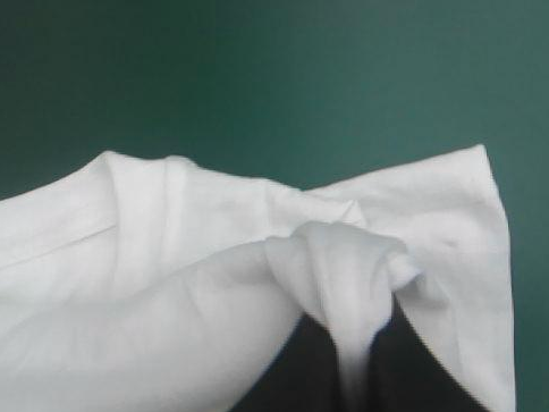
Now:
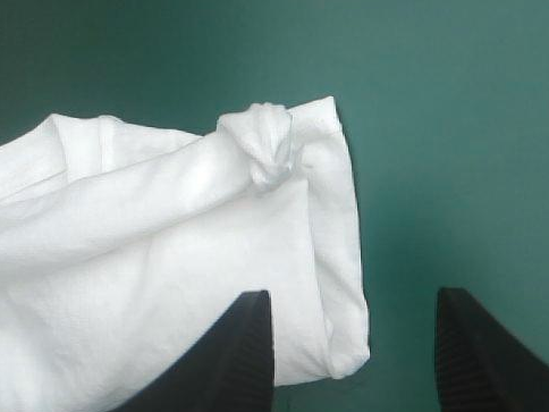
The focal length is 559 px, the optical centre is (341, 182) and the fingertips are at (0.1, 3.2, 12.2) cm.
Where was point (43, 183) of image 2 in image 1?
[85, 241]
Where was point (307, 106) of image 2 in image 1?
[449, 158]
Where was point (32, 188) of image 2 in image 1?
[70, 247]
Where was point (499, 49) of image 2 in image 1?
out of view
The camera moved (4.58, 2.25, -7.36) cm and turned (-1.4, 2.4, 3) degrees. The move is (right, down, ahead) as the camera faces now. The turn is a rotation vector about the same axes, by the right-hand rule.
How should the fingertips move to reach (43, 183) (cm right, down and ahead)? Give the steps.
Match in image 1: (85, 241)
Lens distortion: small
With the camera's turn undone = (85, 241) rotated by (1.4, -2.4, -3) degrees = (60, 242)
Disparity in y = 242 - 183 = 59 px
Pixels from centre = 242 - 182 = 60 px
Depth = (focal length * move down - pixels from centre * move ahead) / disparity = (559 * 2.25 - 60 * (-7.36)) / 59 = (1257.75 - (-441.6)) / 59 = 1699.35 / 59 = 28.8 cm
Right of the camera: about -15.2 cm
Down from the camera: about 0.0 cm
Offset = (right, down, depth) - fingertips = (-15.2, 0.0, 28.8) - (0.1, 3.2, 12.2) = (-15.3, -3.2, 16.6) cm
Between the fingers? no
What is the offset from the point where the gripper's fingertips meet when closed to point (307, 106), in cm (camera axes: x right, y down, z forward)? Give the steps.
Match in image 1: (449, 158)
Lens distortion: small
With the camera's turn undone = (449, 158) rotated by (1.4, -2.4, -3) degrees = (423, 140)
Disparity in x = 423 - 307 = 116 px
Pixels from centre = 423 - 341 = 82 px
Depth = (focal length * move right - pixels from centre * move ahead) / disparity = (559 * 4.58 - 82 * (-7.36)) / 116 = (2560.22 - (-603.52)) / 116 = 3163.74 / 116 = 27.3 cm
Right of the camera = (x - centre x) * depth / focal length = (307 - 341) * 27.3 / 559 = -1.7 cm
Down from the camera = (y - centre y) * depth / focal length = (106 - 182) * 27.3 / 559 = -3.7 cm
Offset = (right, down, depth) - fingertips = (-1.7, -3.7, 27.3) - (0.1, 3.2, 12.2) = (-1.8, -6.9, 15.1) cm
Between the fingers? no
